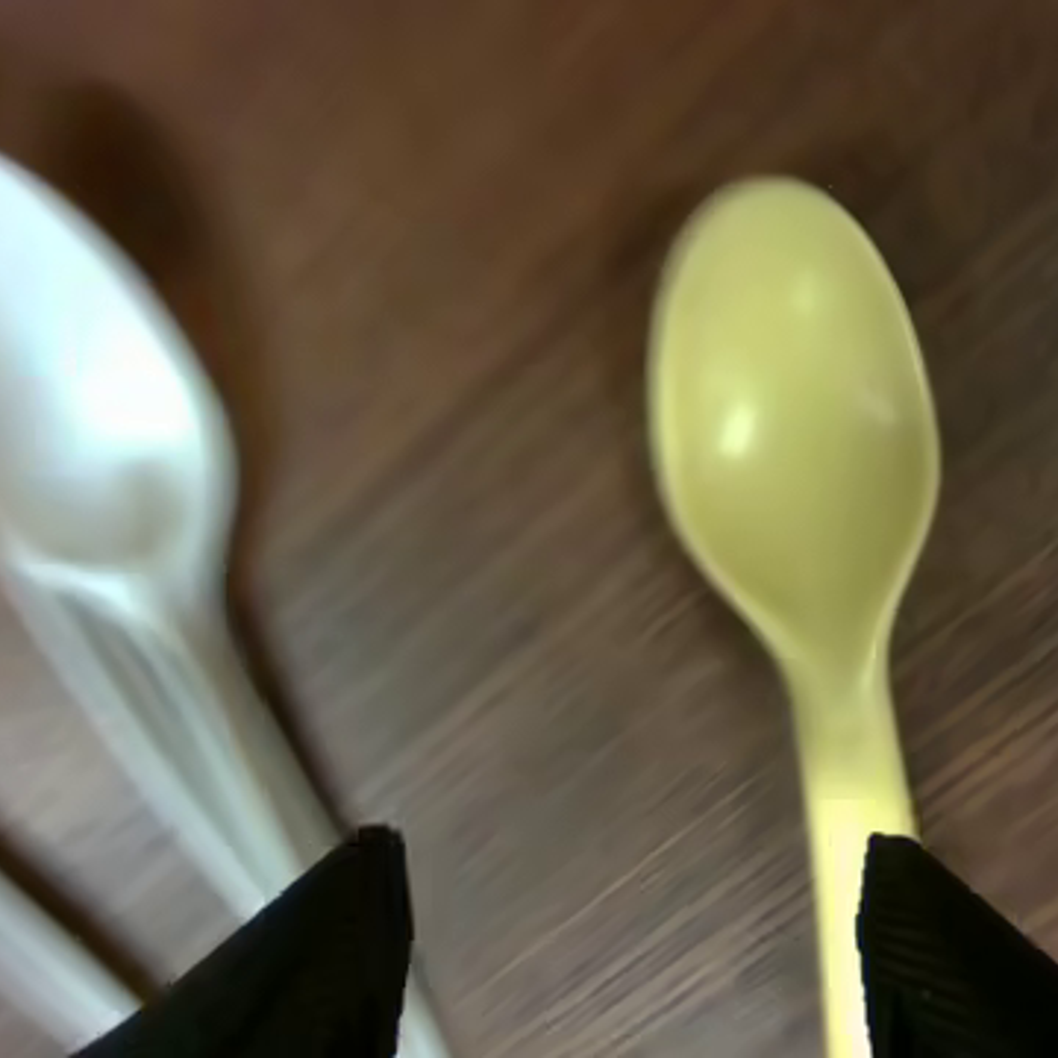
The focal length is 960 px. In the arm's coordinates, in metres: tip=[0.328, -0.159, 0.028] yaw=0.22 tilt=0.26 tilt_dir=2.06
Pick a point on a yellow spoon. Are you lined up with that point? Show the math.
Yellow spoon: at (789, 386)
Where the gripper would land: (652, 727)
Offset right in the image ≈ 0.017 m
Offset up in the image ≈ 0.047 m
Image right, in the arm's axes = (cos(yaw), sin(yaw)) = (cos(0.22), sin(0.22)) = (0.976, 0.218)
Image up, in the arm's axes = (-sin(yaw), cos(yaw)) = (-0.218, 0.976)
Move = offset right * image right + offset up * image up = 0.017 * (0.976, 0.218) + 0.047 * (-0.218, 0.976) = (0.006, 0.050) m
Target = tip + move = (0.328, -0.159) + (0.006, 0.050) = (0.334, -0.109) m
Length of the move = sqrt(0.006^2 + 0.050^2) = 0.050 m
Lined up (within 0.02 m)? 0.050 >= 0.02, so no
